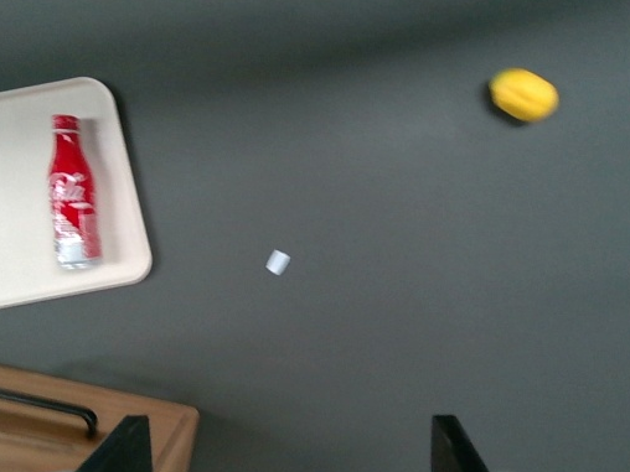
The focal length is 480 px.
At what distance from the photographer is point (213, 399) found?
0.660m

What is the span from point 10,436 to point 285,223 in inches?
15.71

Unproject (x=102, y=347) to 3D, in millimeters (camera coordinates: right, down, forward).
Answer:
(-294, 154, 650)

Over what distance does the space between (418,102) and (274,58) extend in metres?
0.196

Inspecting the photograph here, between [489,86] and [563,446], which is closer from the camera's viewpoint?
[489,86]

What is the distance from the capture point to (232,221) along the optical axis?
642 mm

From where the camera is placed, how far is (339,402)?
667 mm

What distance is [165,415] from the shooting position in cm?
62.6

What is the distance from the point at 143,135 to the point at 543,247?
56.3 cm

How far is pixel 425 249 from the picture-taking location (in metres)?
0.655

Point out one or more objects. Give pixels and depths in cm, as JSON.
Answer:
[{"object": "coke bottle", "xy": [73, 192], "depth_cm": 59.6}, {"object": "yellow lemon", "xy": [523, 96], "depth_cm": 60.4}, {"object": "small white scrap", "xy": [277, 263], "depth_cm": 64.8}]

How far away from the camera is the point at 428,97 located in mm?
640

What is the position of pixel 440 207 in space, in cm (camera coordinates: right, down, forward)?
(17.1, -3.8, 65.1)

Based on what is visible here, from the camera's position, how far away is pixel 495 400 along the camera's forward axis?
67.5 centimetres

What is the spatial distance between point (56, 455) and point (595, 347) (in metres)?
0.707

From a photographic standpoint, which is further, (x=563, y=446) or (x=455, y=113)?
(x=563, y=446)

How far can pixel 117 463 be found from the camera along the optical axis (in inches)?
4.55

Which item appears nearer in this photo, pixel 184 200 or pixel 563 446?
pixel 184 200
